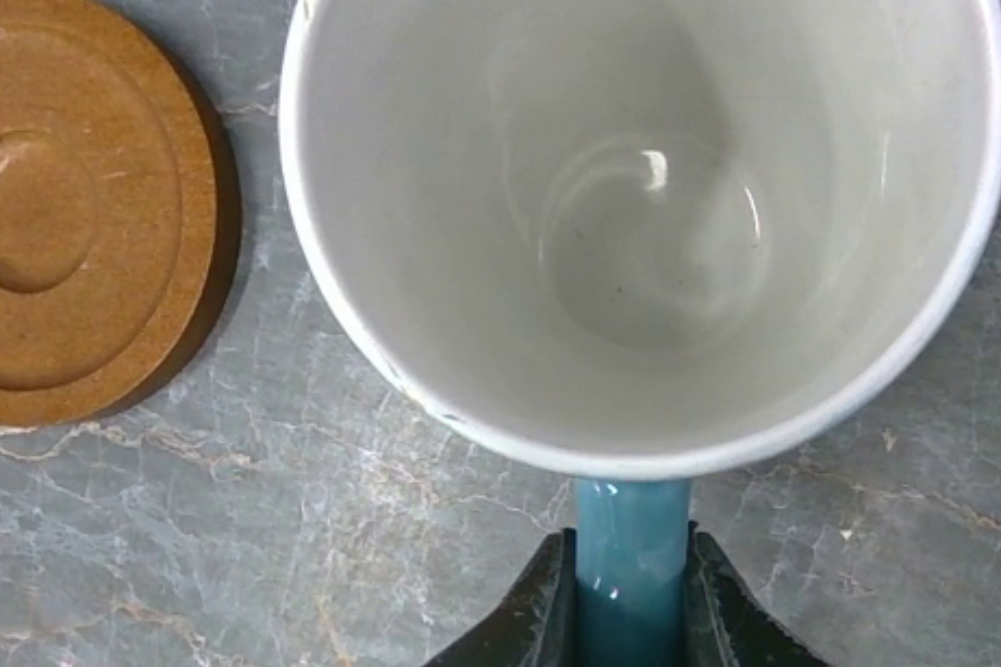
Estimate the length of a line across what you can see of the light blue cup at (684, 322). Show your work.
True span ≈ 6.6 cm
Opposite edges: (341, 322), (941, 322)
Span in the image = 941 − 341 = 600 px
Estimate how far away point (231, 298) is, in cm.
23.8
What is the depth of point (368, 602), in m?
0.238
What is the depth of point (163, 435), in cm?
24.3
